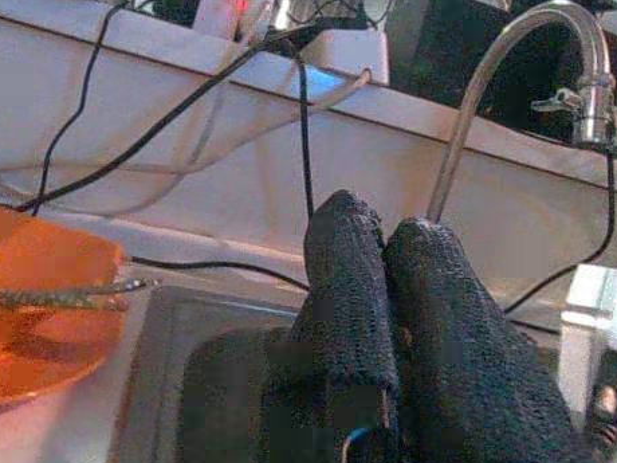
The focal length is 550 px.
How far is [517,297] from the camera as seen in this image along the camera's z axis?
0.655m

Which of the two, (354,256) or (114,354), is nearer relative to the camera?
(354,256)

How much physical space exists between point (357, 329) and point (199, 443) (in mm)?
293

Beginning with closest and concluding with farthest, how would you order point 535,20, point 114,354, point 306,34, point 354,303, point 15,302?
point 354,303 < point 15,302 < point 114,354 < point 535,20 < point 306,34

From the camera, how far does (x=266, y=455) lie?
62 millimetres

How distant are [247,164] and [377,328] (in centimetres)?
49.9

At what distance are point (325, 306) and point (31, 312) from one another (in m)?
0.284

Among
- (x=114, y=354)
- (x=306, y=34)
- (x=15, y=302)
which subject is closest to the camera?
(x=15, y=302)

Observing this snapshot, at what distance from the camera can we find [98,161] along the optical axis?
51.7cm

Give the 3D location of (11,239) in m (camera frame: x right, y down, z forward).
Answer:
(-0.218, 0.006, 0.404)

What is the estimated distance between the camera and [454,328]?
6.6 centimetres

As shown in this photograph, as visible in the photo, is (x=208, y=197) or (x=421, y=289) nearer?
(x=421, y=289)

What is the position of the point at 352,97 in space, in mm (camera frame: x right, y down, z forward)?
(45, -138, 546)

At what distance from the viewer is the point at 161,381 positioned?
0.365 metres

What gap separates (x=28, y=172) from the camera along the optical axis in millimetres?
507

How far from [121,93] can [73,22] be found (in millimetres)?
71

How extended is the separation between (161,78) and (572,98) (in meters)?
0.360

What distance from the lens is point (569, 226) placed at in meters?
0.645

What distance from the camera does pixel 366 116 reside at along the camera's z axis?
55.5 centimetres

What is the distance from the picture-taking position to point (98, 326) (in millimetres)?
378

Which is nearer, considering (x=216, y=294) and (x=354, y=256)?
(x=354, y=256)

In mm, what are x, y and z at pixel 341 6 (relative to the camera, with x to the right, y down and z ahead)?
(34, -236, 550)

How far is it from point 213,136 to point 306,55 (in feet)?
0.401
